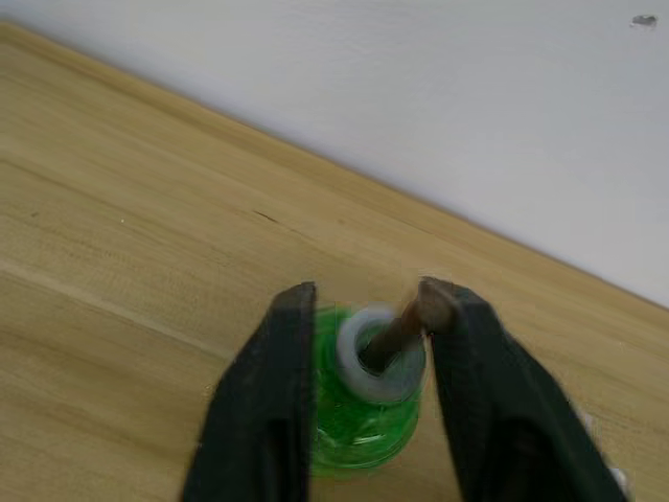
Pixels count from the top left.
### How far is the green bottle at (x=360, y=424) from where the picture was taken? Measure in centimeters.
around 10.2 centimeters

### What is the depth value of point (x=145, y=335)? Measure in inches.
around 6.0 inches

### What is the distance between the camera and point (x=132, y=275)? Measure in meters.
around 0.163 meters

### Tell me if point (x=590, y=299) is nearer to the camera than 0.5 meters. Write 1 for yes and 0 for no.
1

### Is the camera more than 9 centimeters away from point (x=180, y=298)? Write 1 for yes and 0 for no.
1

